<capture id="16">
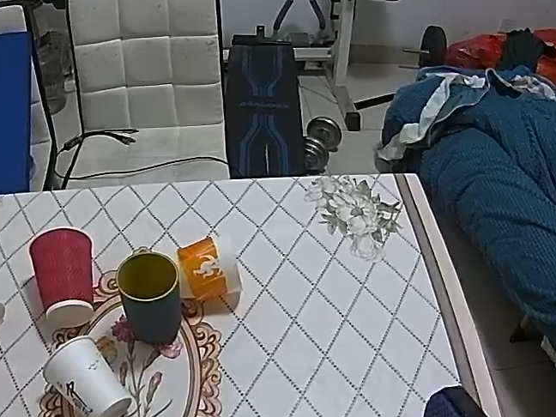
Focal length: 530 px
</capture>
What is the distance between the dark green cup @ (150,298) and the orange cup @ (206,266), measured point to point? 0.077 meters
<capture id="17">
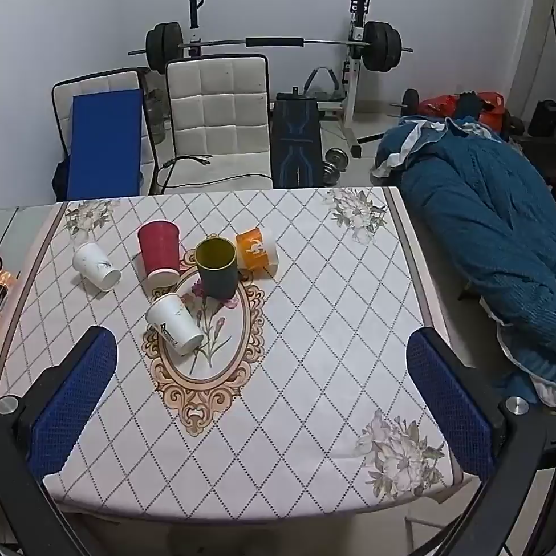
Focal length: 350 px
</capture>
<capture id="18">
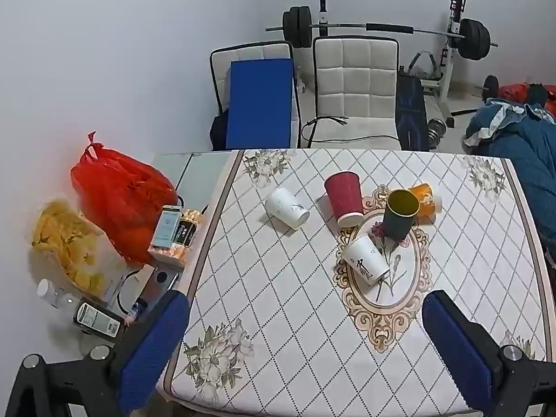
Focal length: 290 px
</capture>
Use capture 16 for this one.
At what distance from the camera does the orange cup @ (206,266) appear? 0.635 meters
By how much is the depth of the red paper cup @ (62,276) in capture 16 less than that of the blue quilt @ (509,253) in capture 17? 0.427 meters
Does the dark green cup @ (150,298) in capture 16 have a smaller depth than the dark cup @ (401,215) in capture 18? No
